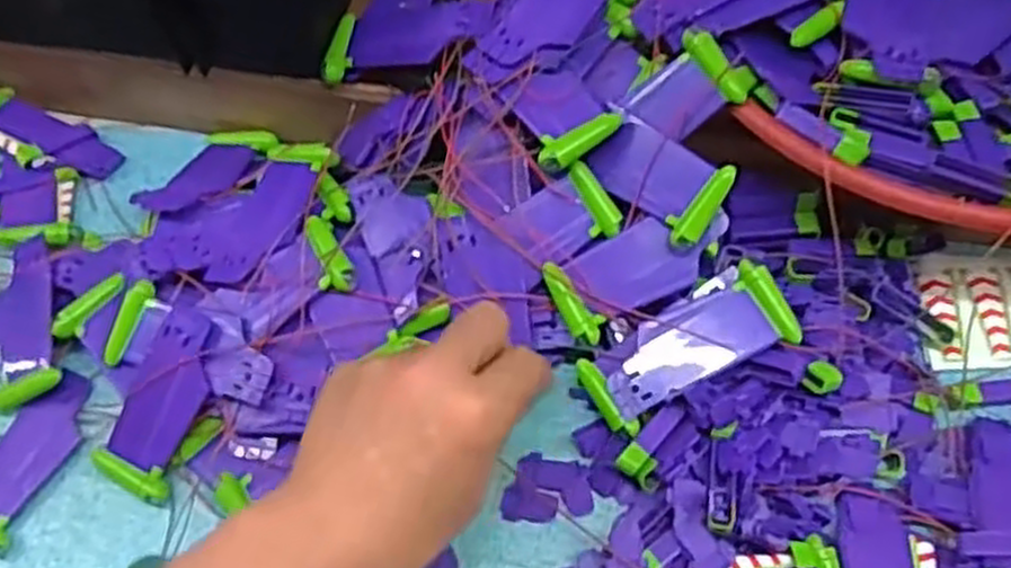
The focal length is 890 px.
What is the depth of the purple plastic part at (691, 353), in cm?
40.9
